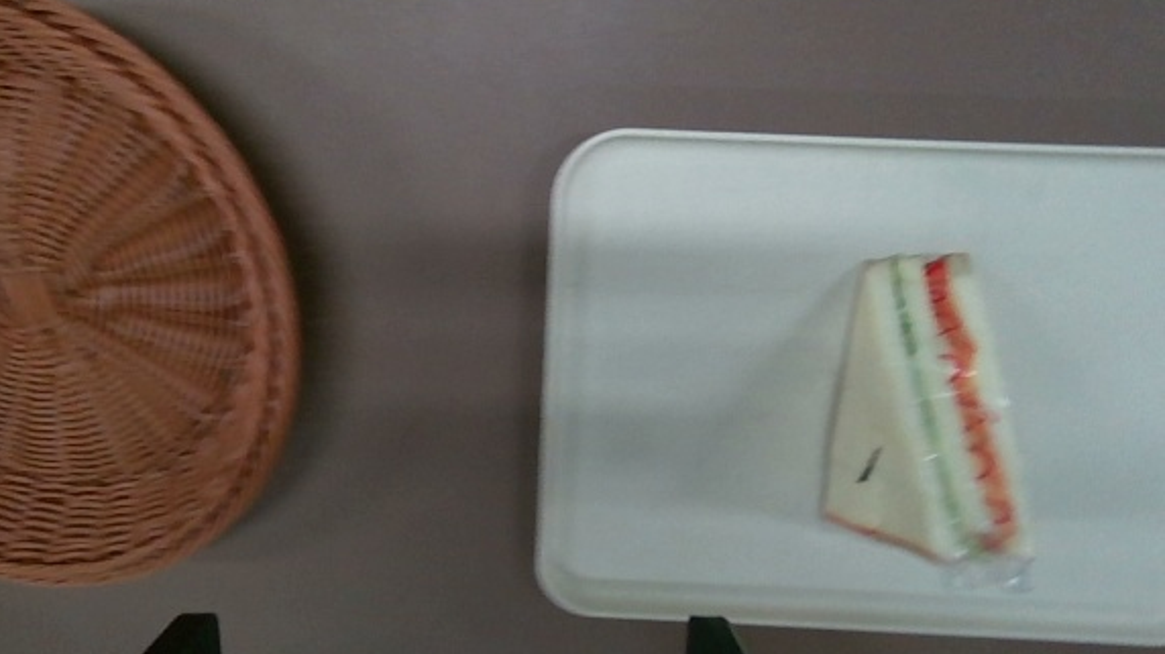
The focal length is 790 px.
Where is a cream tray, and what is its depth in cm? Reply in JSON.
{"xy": [677, 382], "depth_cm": 41.0}
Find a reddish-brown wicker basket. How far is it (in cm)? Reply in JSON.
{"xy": [43, 280], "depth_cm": 39.9}
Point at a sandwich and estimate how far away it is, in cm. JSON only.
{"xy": [927, 410], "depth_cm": 34.4}
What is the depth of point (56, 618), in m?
0.483
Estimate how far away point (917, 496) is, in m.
0.334
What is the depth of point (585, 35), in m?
0.359
